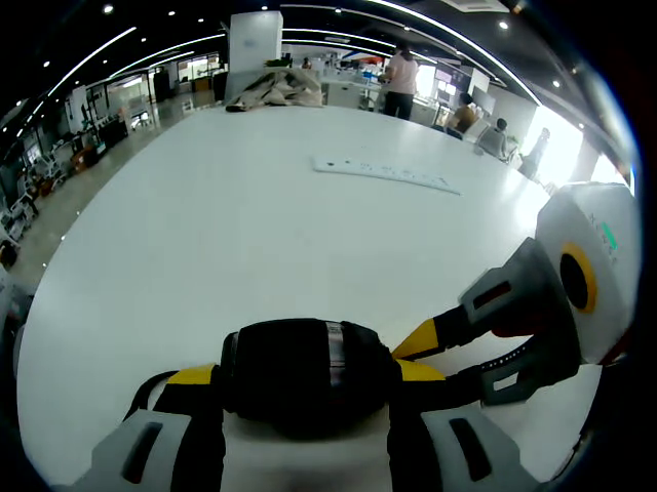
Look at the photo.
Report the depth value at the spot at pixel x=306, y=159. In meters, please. Looks like 0.343m.
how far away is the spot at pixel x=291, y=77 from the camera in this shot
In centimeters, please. Roughly 73.6cm.
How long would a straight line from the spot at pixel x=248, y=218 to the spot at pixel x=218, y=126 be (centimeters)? That's roughly 42.9cm.
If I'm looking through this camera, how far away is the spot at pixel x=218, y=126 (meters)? Looks like 0.464m.
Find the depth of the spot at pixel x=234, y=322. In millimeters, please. That's 159mm.
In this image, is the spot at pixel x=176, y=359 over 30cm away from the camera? no
